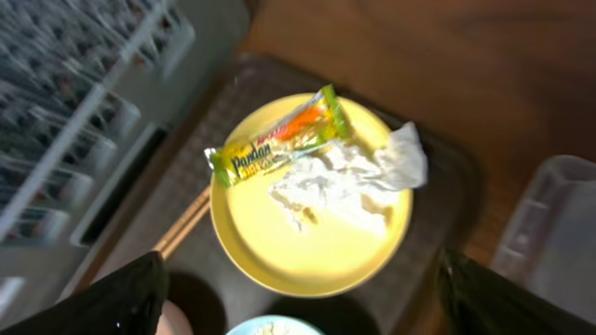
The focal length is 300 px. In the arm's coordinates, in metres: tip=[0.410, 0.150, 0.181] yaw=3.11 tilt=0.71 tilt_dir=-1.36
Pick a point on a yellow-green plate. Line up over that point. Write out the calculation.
Yellow-green plate: at (320, 251)
Spot straight below the gripper: (337, 257)
Error right in the image ≈ -0.015 m
Error up in the image ≈ 0.005 m
Image right, in the arm's axes = (cos(yaw), sin(yaw)) = (cos(3.11), sin(3.11)) = (-1.000, 0.032)
Image up, in the arm's axes = (-sin(yaw), cos(yaw)) = (-0.032, -1.000)
Move = error right × image right + error up × image up = -0.015 × (-1.000, 0.032) + 0.005 × (-0.032, -1.000) = (0.015, -0.005) m
Target = tip + move = (0.410, 0.150) + (0.015, -0.005) = (0.425, 0.145) m
Length of the move = √(0.015² + (-0.005)²) = 0.016 m
Lined up before the move (within 0.02 m)? 0.016 < 0.02, so yes
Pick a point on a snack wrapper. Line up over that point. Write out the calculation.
Snack wrapper: at (277, 140)
Spot straight below the gripper: (337, 257)
Error right in the image ≈ -0.053 m
Error up in the image ≈ 0.108 m
Image right, in the arm's axes = (cos(yaw), sin(yaw)) = (cos(3.11), sin(3.11)) = (-1.000, 0.032)
Image up, in the arm's axes = (-sin(yaw), cos(yaw)) = (-0.032, -1.000)
Move = error right × image right + error up × image up = -0.053 × (-1.000, 0.032) + 0.108 × (-0.032, -1.000) = (0.050, -0.110) m
Target = tip + move = (0.410, 0.150) + (0.050, -0.110) = (0.460, 0.040) m
Length of the move = √(0.050² + (-0.110)²) = 0.121 m
Lined up before the move (within 0.02 m)? 0.121 ≥ 0.02, so no
